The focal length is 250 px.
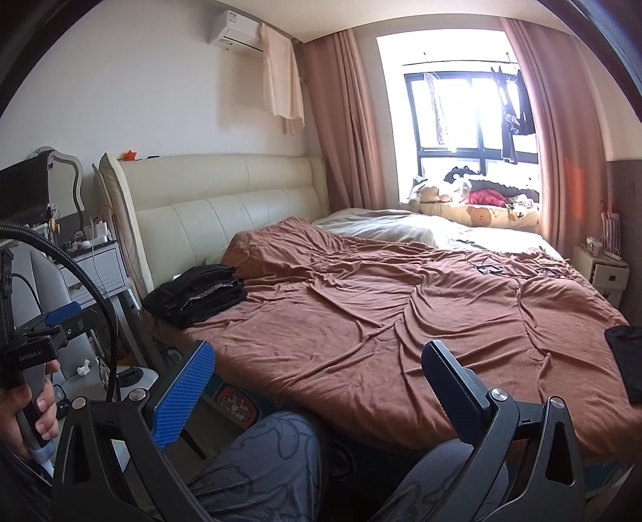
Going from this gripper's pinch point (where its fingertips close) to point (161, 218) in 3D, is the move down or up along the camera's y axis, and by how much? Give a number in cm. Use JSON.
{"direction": "up", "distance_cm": 29.5}

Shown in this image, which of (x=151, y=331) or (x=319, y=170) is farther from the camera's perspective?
(x=319, y=170)

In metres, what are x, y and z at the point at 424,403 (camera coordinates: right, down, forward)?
(0.159, 0.190, 0.326)

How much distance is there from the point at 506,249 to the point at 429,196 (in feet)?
2.517

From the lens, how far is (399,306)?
680 mm

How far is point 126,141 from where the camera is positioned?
33.01 inches

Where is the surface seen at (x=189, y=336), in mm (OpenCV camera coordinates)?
(-345, 162, 616)

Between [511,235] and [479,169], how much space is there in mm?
1021

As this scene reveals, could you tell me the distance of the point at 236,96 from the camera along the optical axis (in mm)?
1311

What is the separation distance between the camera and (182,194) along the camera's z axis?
108.0cm

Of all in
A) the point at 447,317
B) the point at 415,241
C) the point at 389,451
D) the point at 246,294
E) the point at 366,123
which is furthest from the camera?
the point at 366,123

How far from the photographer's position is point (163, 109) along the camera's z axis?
37.19 inches

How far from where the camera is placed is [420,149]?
2.177m

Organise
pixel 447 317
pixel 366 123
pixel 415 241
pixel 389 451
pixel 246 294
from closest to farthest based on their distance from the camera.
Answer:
pixel 389 451 → pixel 447 317 → pixel 246 294 → pixel 415 241 → pixel 366 123

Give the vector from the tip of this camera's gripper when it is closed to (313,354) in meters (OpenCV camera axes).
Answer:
(-0.012, 0.124, 0.381)

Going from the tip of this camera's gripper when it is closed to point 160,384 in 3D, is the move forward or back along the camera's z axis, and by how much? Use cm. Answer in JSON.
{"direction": "back", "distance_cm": 5.1}

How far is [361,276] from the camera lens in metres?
0.924

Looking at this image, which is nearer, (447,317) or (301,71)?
(447,317)

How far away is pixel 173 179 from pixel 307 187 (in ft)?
3.596

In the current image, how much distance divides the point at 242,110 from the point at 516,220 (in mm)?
2042

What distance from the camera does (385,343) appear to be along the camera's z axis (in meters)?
0.514

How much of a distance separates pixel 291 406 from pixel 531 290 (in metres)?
0.756

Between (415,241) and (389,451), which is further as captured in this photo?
(415,241)

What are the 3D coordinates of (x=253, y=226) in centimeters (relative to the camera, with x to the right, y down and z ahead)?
(-36.6, -28.3, 140.5)

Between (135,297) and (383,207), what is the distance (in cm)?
166.8

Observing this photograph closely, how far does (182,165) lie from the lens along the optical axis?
3.493 ft

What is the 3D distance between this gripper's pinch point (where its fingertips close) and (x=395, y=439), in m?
0.287
